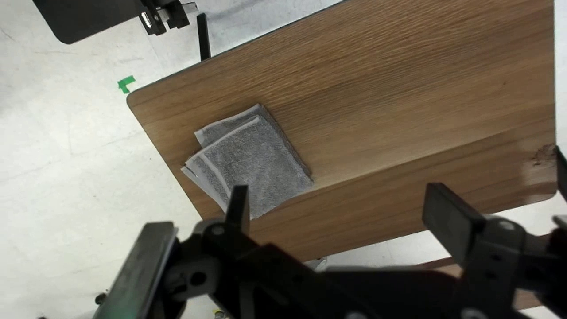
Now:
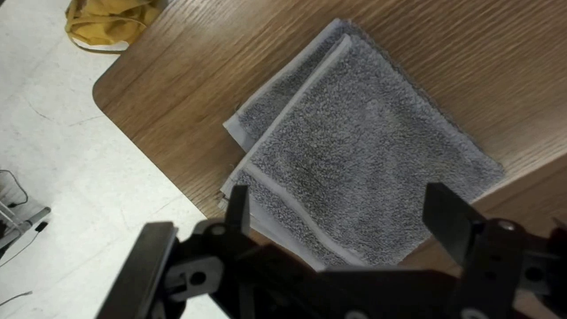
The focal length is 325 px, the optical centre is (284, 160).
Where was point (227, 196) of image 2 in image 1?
[186, 165]
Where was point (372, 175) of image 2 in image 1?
[259, 172]
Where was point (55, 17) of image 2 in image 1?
out of view
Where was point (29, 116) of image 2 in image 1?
out of view
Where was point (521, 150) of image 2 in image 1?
[325, 175]
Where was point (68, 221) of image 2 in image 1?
[12, 135]
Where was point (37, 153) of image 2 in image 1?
out of view
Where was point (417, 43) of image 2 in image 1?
[290, 122]
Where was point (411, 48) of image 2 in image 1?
[287, 123]
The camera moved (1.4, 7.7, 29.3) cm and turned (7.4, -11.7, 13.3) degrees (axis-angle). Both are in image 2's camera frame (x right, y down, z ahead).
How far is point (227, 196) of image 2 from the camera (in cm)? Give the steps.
Same point in image 1: (186, 165)
Lens distortion: small
With the camera's turn undone = (186, 165) rotated by (-7.4, 11.7, -13.3) degrees = (262, 220)
Parallax in x = 262 - 227 = 35 px
Pixels from centre = 262 - 284 = -22 px
Depth = (focal length * move right - pixels from centre * move ahead) / parallax = (325 * 1.4 - (-22) * 29.3) / 35 = (455 - (-644.6)) / 35 = 1099.6 / 35 = 31.4 cm
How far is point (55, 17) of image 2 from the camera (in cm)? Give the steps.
Same point in image 1: out of view, so can't triangulate
Depth by eye ~ 91.9 cm
